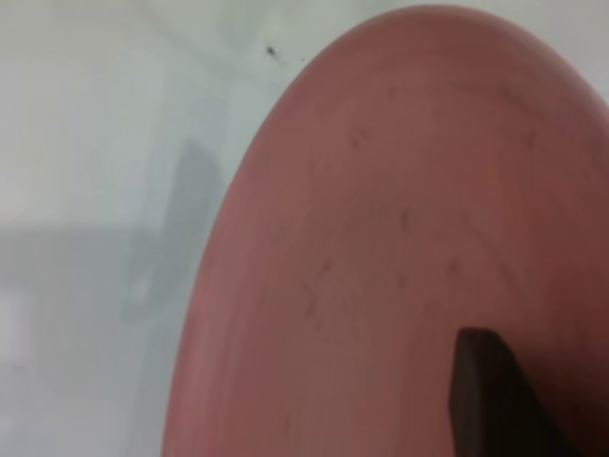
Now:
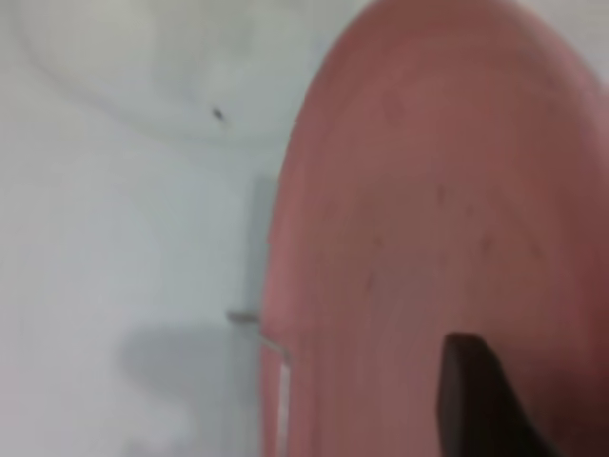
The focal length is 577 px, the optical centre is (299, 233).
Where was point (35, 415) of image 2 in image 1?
[79, 294]
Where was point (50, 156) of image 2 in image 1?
[114, 59]
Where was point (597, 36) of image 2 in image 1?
[574, 41]
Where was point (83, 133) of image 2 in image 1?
[145, 42]
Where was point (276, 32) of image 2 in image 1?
out of view
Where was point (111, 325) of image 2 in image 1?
[152, 224]
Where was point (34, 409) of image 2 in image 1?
[79, 289]
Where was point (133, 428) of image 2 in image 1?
[162, 316]
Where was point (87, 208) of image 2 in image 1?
[141, 115]
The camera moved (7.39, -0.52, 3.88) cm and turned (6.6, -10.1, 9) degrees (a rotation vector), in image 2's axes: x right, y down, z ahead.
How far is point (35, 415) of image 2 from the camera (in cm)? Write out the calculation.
In image 1: (79, 294)
Lens distortion: small
Corrected for the turn = (79, 294) rotated by (-6.6, 10.1, -9) degrees = (202, 383)
Shift in x = 202 - 35 = 167 px
Pixels from centre = 202 - 299 = -97 px
Depth = (focal length * move right - pixels from centre * move ahead) / shift = (577 * 7.39 - (-97) * 3.88) / 167 = (4264.03 - (-376.36)) / 167 = 4640.39 / 167 = 27.8 cm
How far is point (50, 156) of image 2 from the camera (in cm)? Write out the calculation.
In image 1: (114, 59)
Lens distortion: small
Corrected for the turn = (114, 59) rotated by (-6.6, 10.1, -9) degrees = (206, 156)
Shift in x = 206 - 50 = 156 px
Pixels from centre = 206 - 299 = -93 px
Depth = (focal length * move right - pixels from centre * move ahead) / shift = (577 * 7.39 - (-93) * 3.88) / 156 = (4264.03 - (-360.84)) / 156 = 4624.87 / 156 = 29.6 cm
